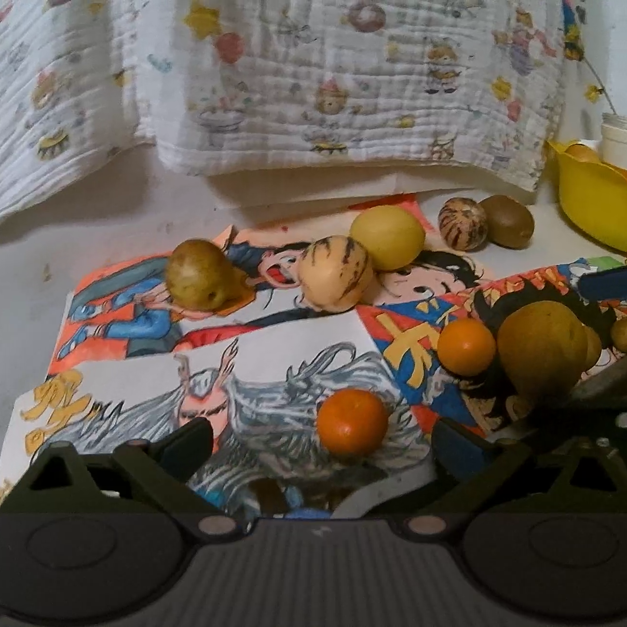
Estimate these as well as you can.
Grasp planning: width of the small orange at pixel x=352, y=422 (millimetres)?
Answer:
around 34 mm
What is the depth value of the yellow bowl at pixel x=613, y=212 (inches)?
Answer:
around 10.9 in
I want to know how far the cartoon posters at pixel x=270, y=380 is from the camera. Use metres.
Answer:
around 0.204 m
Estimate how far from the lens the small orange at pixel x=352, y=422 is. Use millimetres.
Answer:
around 155 mm
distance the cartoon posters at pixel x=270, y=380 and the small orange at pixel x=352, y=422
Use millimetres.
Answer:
around 67 mm
